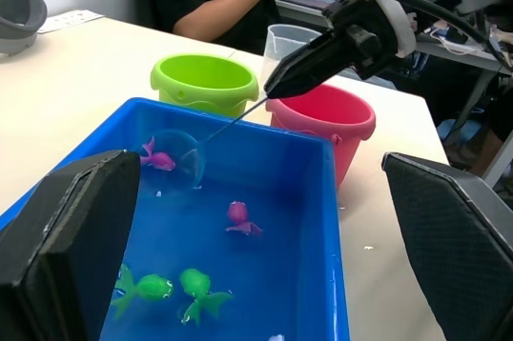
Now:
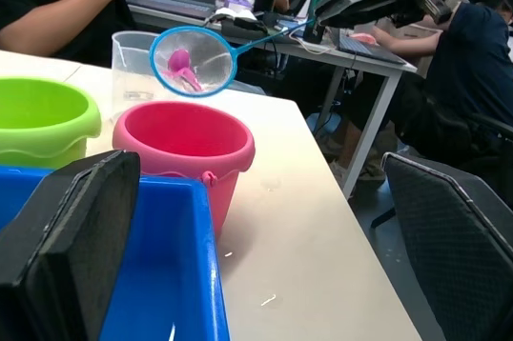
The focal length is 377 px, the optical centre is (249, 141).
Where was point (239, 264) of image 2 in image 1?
[350, 215]
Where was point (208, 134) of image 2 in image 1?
[338, 111]
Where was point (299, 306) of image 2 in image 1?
[397, 256]
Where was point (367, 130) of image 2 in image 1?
[509, 141]
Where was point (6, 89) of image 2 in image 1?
[195, 62]
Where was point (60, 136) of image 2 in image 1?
[233, 96]
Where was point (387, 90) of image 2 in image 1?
out of view
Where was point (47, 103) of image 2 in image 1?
[220, 75]
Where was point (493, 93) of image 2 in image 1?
out of view
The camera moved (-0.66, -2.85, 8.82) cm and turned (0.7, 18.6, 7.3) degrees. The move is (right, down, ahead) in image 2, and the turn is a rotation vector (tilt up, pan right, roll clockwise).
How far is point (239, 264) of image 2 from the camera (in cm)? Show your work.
In image 1: (350, 215)
Lens distortion: small
Without the rotation = (350, 215) rotated by (-0.7, -18.6, -7.3) degrees = (234, 212)
Disparity in y = 212 - 264 = -52 px
Pixels from centre = 212 - 141 = 71 px
Depth = (focal length * move down - pixels from centre * move ahead) / disparity = (377 * (-2.85) - 71 * 8.82) / (-52) = (-1074.45 - 626.22) / (-52) = -1700.67 / (-52) = 32.7 cm
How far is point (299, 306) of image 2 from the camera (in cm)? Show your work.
In image 1: (397, 256)
Lens distortion: small
Without the rotation = (397, 256) rotated by (-0.7, -18.6, -7.3) degrees = (281, 242)
Disparity in y = 242 - 306 = -64 px
Pixels from centre = 242 - 141 = 101 px
Depth = (focal length * move down - pixels from centre * move ahead) / disparity = (377 * (-2.85) - 101 * 8.82) / (-64) = (-1074.45 - 890.82) / (-64) = -1965.27 / (-64) = 30.7 cm
